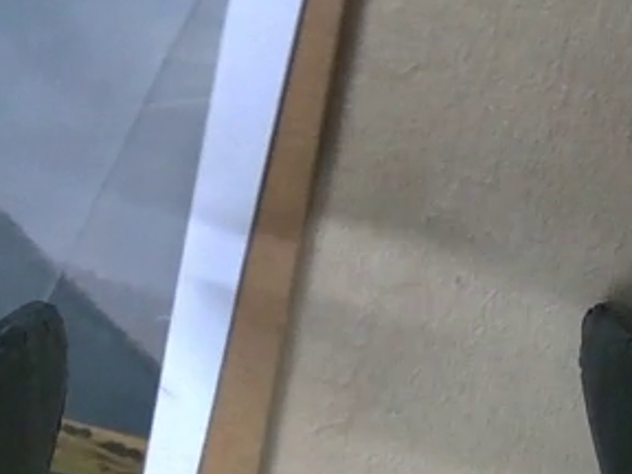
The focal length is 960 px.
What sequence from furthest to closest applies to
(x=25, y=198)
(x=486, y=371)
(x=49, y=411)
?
(x=25, y=198)
(x=486, y=371)
(x=49, y=411)

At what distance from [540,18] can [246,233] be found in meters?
0.064

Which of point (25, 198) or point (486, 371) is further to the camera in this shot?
point (25, 198)

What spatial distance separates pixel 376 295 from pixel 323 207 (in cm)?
1.8

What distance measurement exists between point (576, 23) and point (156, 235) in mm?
86

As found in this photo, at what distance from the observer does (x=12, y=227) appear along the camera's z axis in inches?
7.54

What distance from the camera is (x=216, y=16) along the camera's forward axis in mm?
153

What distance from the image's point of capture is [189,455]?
0.201 m

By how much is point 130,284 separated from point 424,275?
0.060 m

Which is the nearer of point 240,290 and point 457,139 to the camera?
point 457,139

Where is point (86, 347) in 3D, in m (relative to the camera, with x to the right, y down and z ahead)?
(-0.047, 0.023, 0.198)

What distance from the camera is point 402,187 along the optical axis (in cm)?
15.5

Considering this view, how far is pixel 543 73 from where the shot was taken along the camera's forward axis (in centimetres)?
13.7

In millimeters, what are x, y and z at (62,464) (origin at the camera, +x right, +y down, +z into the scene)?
(-57, 51, 217)

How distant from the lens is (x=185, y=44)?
15.8cm

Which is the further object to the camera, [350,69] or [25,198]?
[25,198]

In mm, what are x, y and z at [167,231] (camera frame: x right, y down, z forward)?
(-27, -1, 176)

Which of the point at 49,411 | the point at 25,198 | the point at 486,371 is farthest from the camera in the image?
the point at 25,198

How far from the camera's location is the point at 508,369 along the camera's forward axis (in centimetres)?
16.3

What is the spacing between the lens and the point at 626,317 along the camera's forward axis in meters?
0.138

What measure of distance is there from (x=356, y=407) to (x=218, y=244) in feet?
0.131

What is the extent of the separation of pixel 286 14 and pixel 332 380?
0.226ft

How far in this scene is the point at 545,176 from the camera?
5.69 inches
